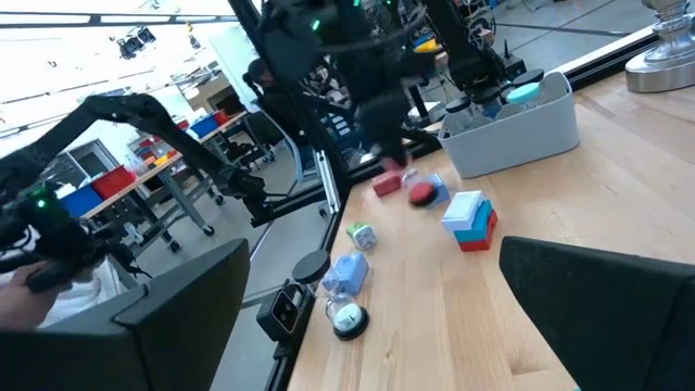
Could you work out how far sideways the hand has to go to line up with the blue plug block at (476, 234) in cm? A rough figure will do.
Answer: right: 14
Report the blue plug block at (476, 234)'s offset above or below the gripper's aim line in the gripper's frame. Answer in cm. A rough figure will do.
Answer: down: 13
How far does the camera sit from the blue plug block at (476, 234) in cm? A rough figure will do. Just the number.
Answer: 41
